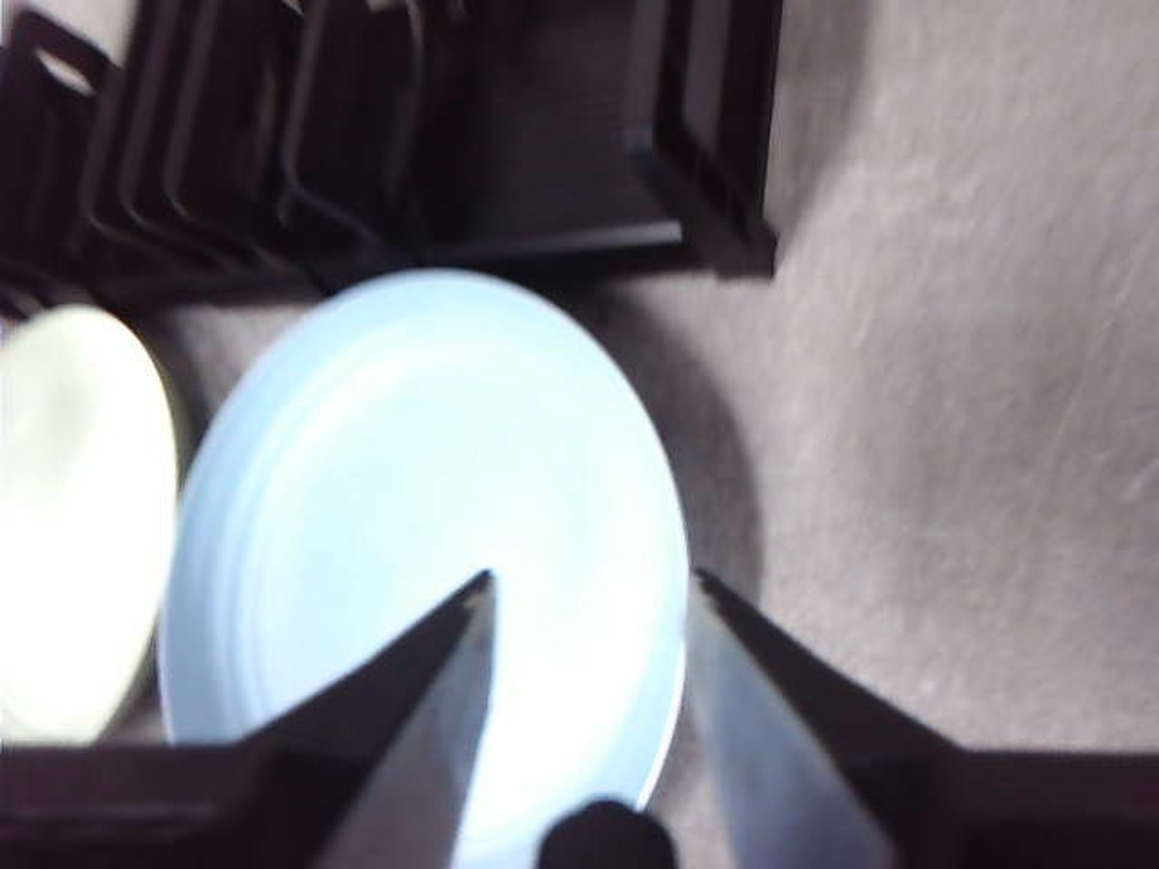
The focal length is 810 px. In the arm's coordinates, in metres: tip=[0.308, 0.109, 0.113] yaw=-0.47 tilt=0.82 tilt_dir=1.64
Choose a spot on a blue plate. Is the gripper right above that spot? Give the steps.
Blue plate: pixel (417, 489)
Where the gripper would land: (788, 655)
Error right in the image ≈ -0.124 m
Error up in the image ≈ 0.056 m
Image right, in the arm's axes = (cos(yaw), sin(yaw)) = (cos(-0.47), sin(-0.47)) = (0.892, -0.453)
Image up, in the arm's axes = (-sin(yaw), cos(yaw)) = (0.453, 0.892)
Move = error right × image right + error up × image up = -0.124 × (0.892, -0.453) + 0.056 × (0.453, 0.892) = (-0.085, 0.106) m
Target = tip + move = (0.308, 0.109) + (-0.085, 0.106) = (0.223, 0.215) m
Distance to move = √((-0.085)² + 0.106²) = 0.136 m
Lined up (within 0.02 m)? 0.136 ≥ 0.02, so no
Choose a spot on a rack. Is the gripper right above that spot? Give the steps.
Rack: pixel (417, 143)
Where the gripper would land: (788, 655)
Error right in the image ≈ -0.106 m
Error up in the image ≈ 0.167 m
Image right, in the arm's axes = (cos(yaw), sin(yaw)) = (cos(-0.47), sin(-0.47)) = (0.892, -0.453)
Image up, in the arm's axes = (-sin(yaw), cos(yaw)) = (0.453, 0.892)
Move = error right × image right + error up × image up = -0.106 × (0.892, -0.453) + 0.167 × (0.453, 0.892) = (-0.019, 0.197) m
Target = tip + move = (0.308, 0.109) + (-0.019, 0.197) = (0.289, 0.306) m
Distance to move = √((-0.019)² + 0.197²) = 0.198 m
Lined up (within 0.02 m)? 0.198 ≥ 0.02, so no
